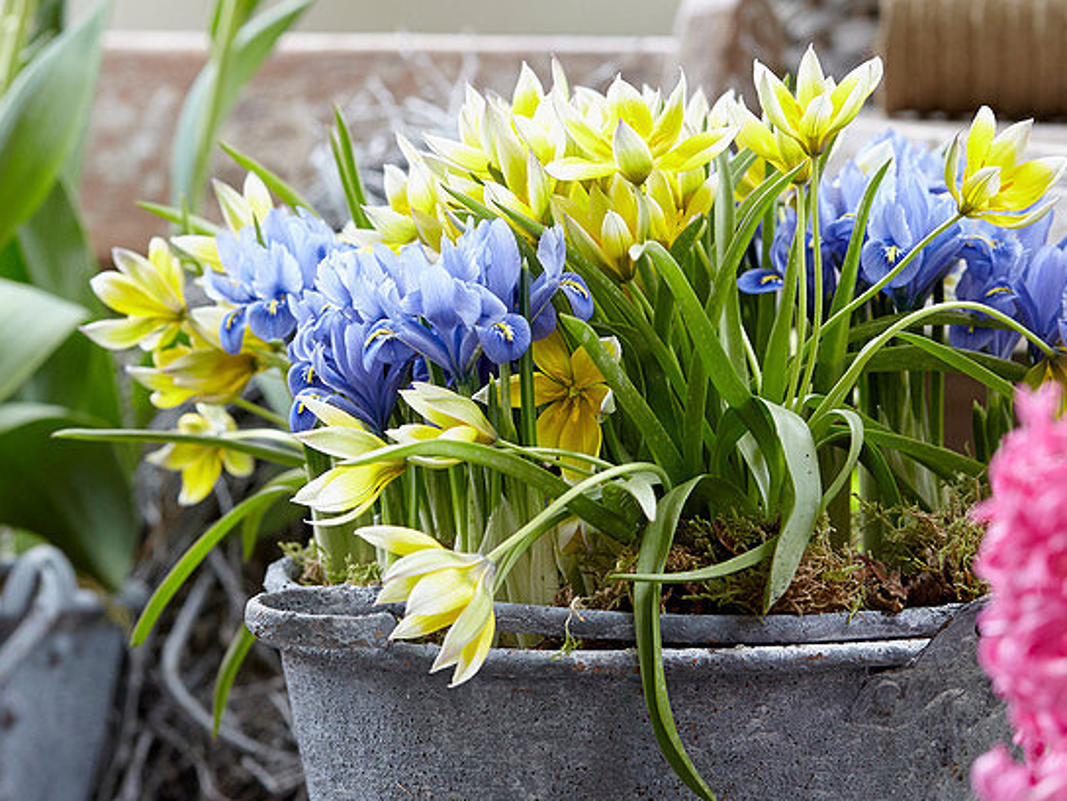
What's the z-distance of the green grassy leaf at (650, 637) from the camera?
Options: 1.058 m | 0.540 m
1.058 m
